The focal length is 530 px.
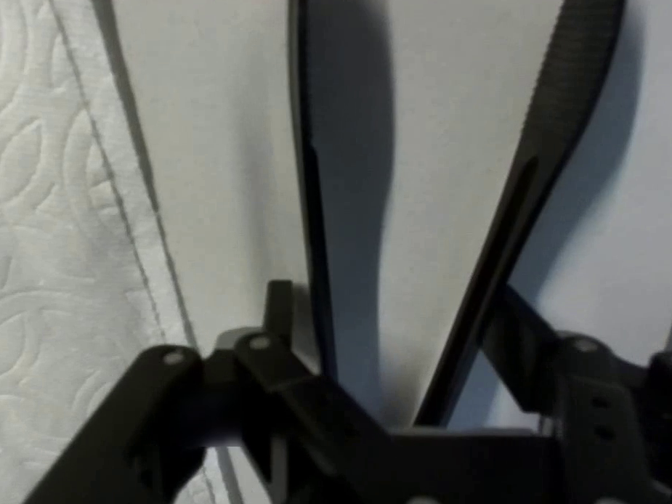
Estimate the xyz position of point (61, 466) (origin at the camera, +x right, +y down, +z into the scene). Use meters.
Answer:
(-0.044, 0.034, 0.081)

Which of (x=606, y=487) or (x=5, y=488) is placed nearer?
(x=606, y=487)

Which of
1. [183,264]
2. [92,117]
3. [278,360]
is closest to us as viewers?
[278,360]

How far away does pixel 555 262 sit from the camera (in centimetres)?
18.0

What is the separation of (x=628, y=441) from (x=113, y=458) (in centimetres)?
8.3

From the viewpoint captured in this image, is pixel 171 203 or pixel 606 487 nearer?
pixel 606 487

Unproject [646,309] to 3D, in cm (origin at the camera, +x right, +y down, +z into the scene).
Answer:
(10.5, 1.9, 19.1)

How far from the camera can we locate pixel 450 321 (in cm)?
18.4

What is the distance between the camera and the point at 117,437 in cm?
8.8

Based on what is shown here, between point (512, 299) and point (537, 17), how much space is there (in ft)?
0.252

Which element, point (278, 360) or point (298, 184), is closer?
point (278, 360)

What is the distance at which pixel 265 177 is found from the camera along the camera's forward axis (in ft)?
0.509

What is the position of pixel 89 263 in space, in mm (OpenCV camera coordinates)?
(-74, 4, 154)

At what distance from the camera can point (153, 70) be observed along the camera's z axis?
0.458ft

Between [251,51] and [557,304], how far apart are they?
128 mm

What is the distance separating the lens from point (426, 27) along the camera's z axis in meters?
0.146

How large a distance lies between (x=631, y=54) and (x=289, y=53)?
9.6cm

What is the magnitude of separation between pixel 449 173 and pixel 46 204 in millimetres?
118

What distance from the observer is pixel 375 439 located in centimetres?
8.5

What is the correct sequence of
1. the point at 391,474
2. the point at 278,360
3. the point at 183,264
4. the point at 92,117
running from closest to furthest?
the point at 391,474, the point at 278,360, the point at 92,117, the point at 183,264

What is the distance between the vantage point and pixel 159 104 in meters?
0.143

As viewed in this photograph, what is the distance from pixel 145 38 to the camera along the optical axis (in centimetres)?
13.6

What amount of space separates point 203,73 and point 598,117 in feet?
0.374
